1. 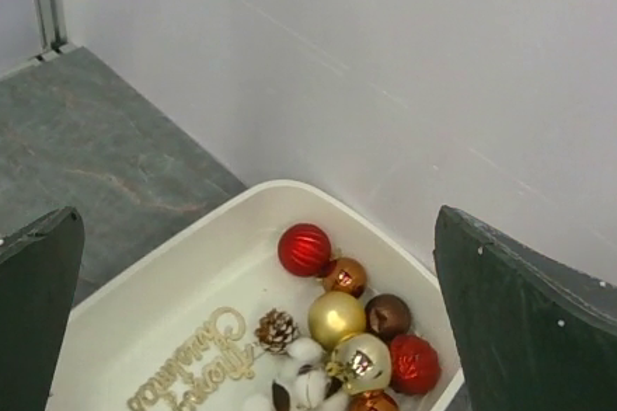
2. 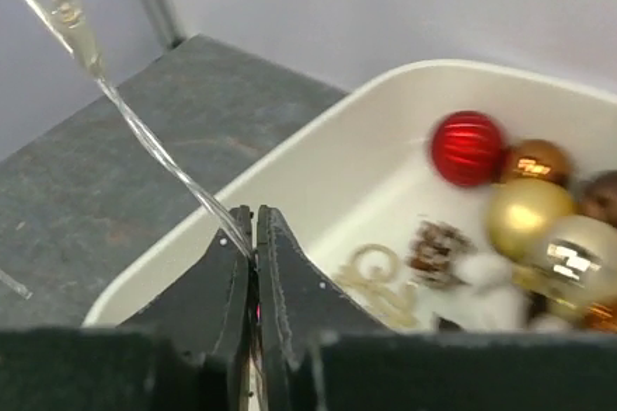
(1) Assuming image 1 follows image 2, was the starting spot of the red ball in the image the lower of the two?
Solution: no
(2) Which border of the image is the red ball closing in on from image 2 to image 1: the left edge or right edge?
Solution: left edge
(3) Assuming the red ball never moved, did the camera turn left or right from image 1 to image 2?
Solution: left
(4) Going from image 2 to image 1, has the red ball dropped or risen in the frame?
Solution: dropped
